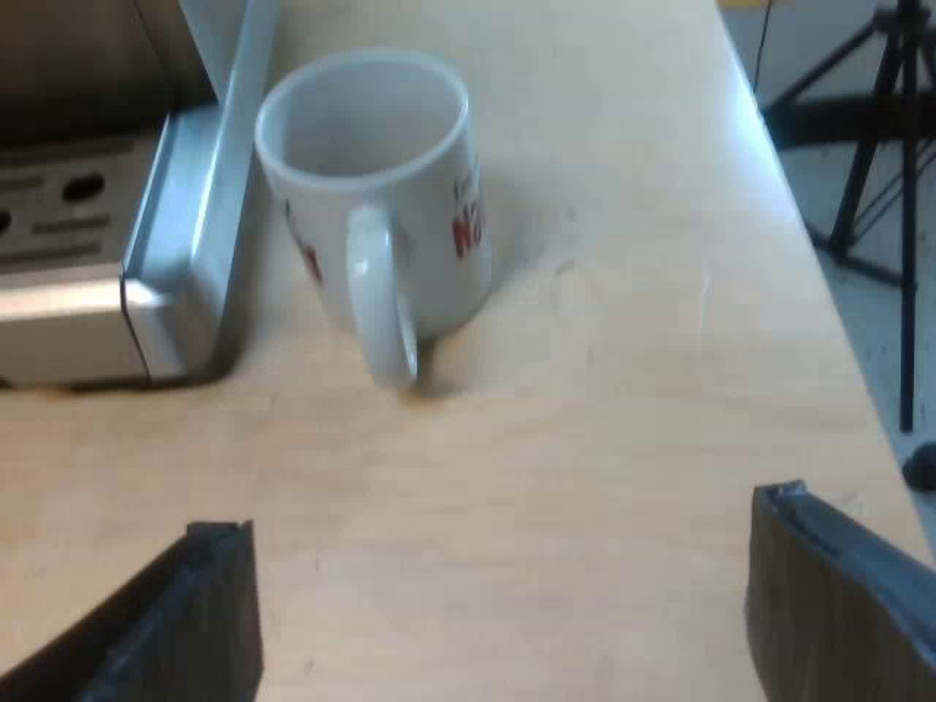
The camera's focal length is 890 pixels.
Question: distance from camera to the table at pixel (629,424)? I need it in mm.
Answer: The depth is 350 millimeters.

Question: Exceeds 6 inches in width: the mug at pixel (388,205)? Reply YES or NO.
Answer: NO

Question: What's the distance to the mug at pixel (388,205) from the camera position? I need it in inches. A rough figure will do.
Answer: Maybe 13 inches.

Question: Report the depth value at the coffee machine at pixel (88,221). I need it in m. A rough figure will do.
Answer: 0.37 meters or so.

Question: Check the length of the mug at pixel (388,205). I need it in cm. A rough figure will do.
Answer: It measures roughly 12 centimeters.

